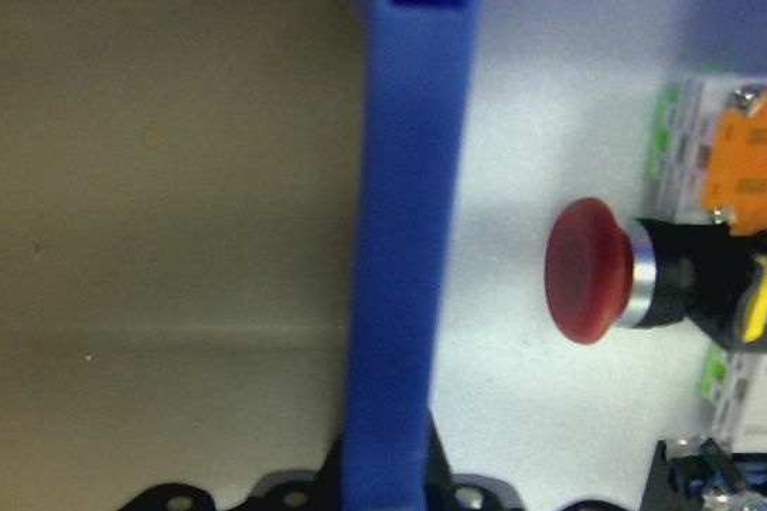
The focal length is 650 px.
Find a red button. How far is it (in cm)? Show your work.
Position in the image: (586, 268)
Endpoints: (587, 197), (587, 343)
Apparent size = 343 - 197 = 146 px
Actual size ≈ 3.6 cm
Distance = focal length * actual size / apparent size = 650 * 3.6 / 146 = 16.0 cm
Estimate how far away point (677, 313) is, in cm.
15.3
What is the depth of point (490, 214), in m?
0.187
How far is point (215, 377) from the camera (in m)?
0.233
